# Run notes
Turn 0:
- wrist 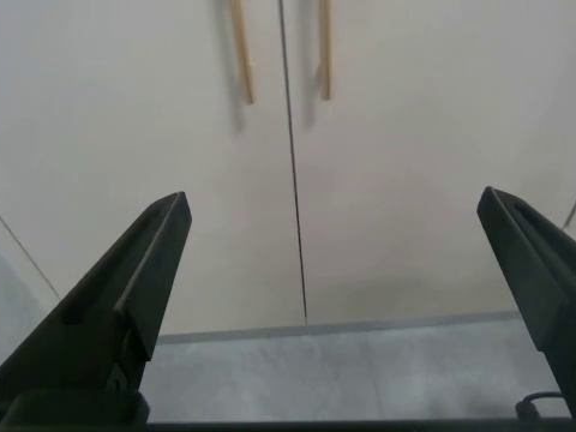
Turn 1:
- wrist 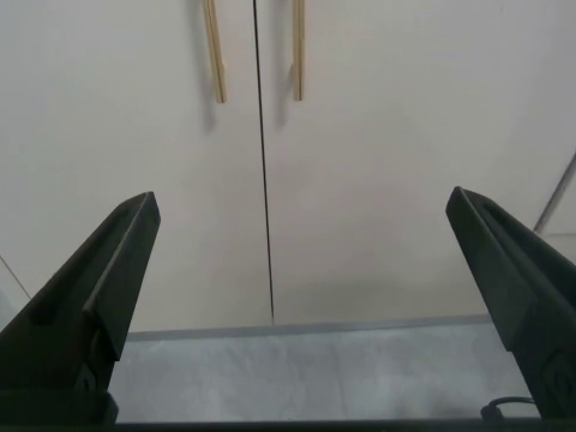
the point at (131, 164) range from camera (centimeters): 45.2
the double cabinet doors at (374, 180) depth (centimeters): 48.9
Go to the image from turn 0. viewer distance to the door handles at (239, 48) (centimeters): 37.0
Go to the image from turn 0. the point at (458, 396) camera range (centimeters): 69.1
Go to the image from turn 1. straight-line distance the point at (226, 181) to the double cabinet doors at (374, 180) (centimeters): 18.2
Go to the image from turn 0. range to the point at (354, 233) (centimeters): 54.1
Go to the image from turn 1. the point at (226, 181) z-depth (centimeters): 47.6
